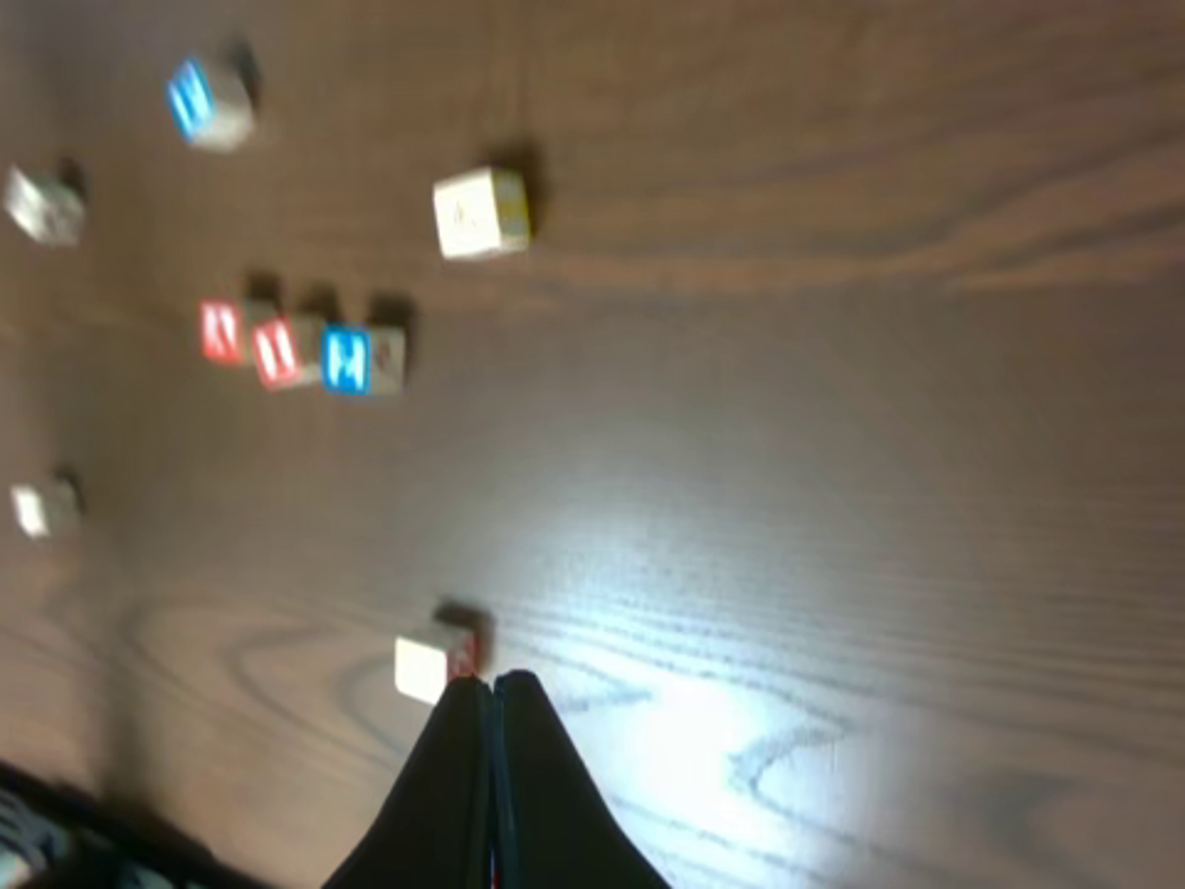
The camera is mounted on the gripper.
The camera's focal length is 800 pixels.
[request] Would a 91 mm gap between the fingers be wide enough for the block located at (480,198)?
[reply] Yes
[request] Is the cube located at (366,349) narrow enough for a 17 mm grip?
[reply] No
[request] How do I get the block located at (480,198) to the location of the cube located at (366,349)? Answer in camera directions: left/right, up/down, forward/back.
[reply] 55 mm to the left, 60 mm down and 44 mm forward
